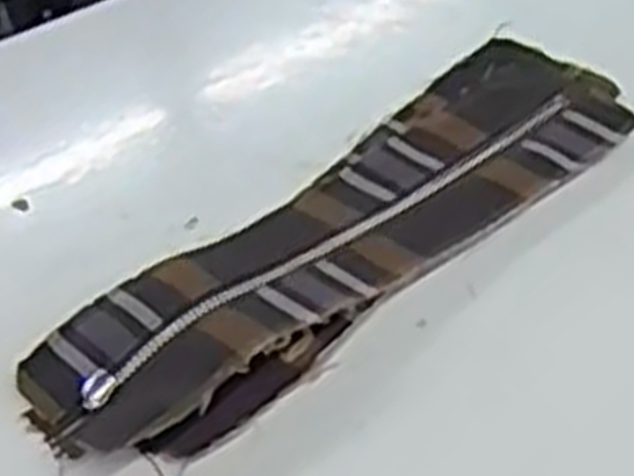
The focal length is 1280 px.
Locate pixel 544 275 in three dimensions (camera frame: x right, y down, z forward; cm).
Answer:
(8.1, 1.3, 45.5)

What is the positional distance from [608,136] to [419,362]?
0.14 meters

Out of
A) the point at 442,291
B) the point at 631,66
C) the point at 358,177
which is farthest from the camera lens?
the point at 631,66

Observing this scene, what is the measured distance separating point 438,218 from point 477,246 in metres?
0.02

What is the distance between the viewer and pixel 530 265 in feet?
1.51

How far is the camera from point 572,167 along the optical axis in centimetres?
49.5

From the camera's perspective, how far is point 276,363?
0.41 m

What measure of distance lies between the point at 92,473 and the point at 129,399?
0.03 meters

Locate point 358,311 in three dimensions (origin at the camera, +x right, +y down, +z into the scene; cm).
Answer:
(1.4, 2.5, 43.1)

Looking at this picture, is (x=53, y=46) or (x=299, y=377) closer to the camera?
(x=299, y=377)

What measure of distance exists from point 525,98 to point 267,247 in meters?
0.13

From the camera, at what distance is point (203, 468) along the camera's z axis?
1.294 ft

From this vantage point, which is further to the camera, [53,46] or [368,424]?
[53,46]

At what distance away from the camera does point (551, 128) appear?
506mm

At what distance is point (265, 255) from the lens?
1.504 feet

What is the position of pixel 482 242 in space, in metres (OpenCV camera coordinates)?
(0.061, 0.002, 0.469)

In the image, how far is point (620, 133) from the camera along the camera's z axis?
507 millimetres

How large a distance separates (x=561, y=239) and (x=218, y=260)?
0.12 m

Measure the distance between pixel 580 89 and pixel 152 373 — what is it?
0.733ft

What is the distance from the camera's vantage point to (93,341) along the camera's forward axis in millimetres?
428

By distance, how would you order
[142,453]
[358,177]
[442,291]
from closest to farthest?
[142,453]
[442,291]
[358,177]

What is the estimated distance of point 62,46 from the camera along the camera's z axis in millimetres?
600

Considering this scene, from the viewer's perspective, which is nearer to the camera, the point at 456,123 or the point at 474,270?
the point at 474,270
